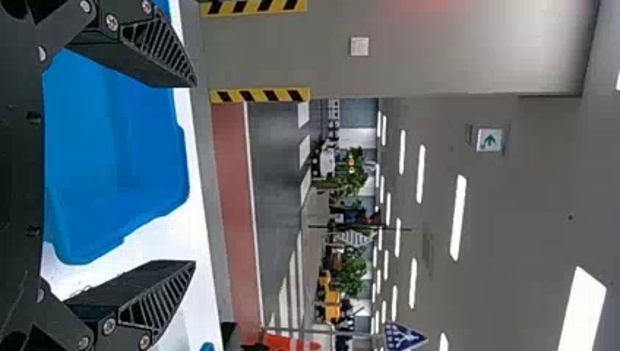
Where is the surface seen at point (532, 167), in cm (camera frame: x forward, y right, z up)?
(274.2, 194.6, 6.1)

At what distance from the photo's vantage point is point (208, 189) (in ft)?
8.238

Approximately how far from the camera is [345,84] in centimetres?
233.9

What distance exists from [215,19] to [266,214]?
269.5 centimetres

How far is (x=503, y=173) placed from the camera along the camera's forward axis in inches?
128.78

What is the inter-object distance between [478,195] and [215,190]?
3151mm

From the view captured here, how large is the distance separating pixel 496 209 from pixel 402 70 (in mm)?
2118

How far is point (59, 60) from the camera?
36.6 cm

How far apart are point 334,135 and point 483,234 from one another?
23.890 ft

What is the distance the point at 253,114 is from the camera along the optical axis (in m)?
3.807

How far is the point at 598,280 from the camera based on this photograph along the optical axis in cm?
203.4

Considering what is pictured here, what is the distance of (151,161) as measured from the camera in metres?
0.488

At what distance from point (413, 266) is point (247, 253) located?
16.443 feet

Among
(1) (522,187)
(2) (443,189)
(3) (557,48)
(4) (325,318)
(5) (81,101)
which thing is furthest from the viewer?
(4) (325,318)

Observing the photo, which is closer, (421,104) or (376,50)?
(376,50)

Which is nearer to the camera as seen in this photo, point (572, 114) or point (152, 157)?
point (152, 157)

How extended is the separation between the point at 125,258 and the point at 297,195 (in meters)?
6.517

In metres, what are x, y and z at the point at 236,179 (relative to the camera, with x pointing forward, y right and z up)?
(3.296, -0.772, -0.050)

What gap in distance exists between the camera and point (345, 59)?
2299 mm

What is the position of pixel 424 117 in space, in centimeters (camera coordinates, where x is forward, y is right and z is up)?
(653.1, 236.6, 117.3)

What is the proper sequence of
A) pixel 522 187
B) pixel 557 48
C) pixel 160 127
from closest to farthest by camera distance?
pixel 160 127 → pixel 557 48 → pixel 522 187

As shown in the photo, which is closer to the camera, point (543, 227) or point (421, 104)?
point (543, 227)

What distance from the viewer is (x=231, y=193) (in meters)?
3.170
